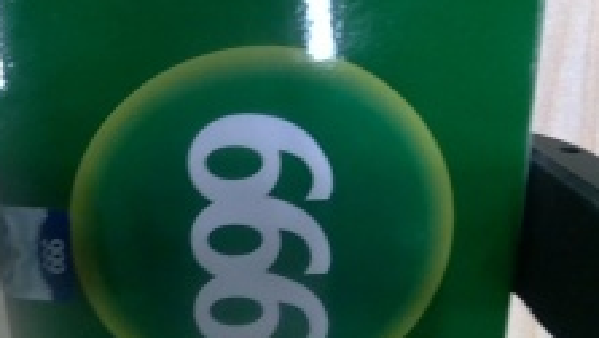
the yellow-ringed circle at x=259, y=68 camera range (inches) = 3
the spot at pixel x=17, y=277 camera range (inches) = 3
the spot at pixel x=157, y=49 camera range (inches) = 3
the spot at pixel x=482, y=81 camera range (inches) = 3
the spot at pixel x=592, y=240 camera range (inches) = 3
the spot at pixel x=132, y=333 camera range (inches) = 3
